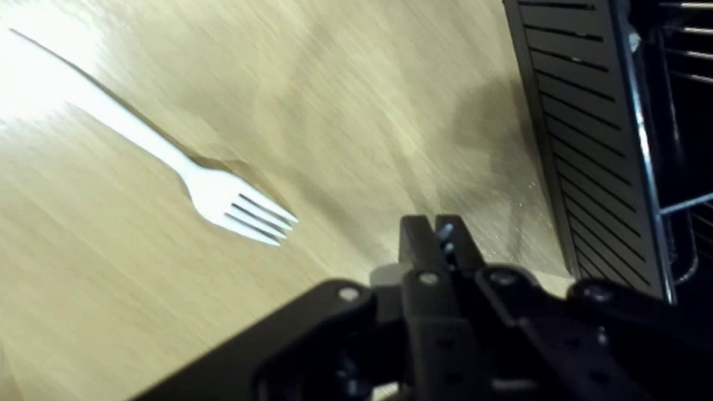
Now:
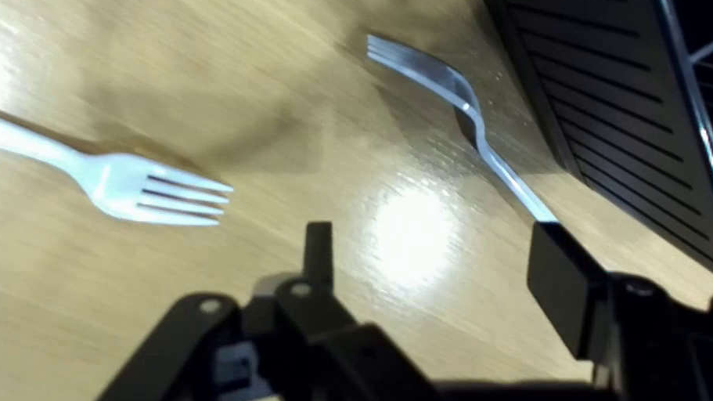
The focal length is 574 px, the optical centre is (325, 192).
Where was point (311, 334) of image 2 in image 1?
on the gripper
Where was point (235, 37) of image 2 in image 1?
[333, 107]
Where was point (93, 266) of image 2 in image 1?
[174, 253]
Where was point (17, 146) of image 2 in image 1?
[151, 148]
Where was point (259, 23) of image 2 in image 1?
[354, 101]
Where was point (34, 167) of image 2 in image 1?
[157, 167]
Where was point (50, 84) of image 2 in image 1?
[189, 108]
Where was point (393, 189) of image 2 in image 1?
hidden
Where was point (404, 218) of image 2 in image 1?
hidden
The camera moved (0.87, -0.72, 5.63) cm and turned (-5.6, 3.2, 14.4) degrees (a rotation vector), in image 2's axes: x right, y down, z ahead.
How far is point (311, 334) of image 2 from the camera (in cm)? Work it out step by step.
Match in image 1: it moves with the camera, so can't triangulate
Depth by eye ≈ 10.3 cm
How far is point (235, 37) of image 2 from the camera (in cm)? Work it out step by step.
Match in image 1: (333, 107)
Lens distortion: small
Corrected for the turn = (333, 107) rotated by (5.6, -3.2, -14.4) degrees = (272, 54)
Disparity in x = 272 - 235 = 37 px
Pixels from centre = 272 - 325 = -53 px
Depth = (focal length * move right - pixels from centre * move ahead) / disparity = (574 * 0.87 - (-53) * 5.63) / 37 = (499.38 - (-298.39)) / 37 = 797.77 / 37 = 21.6 cm
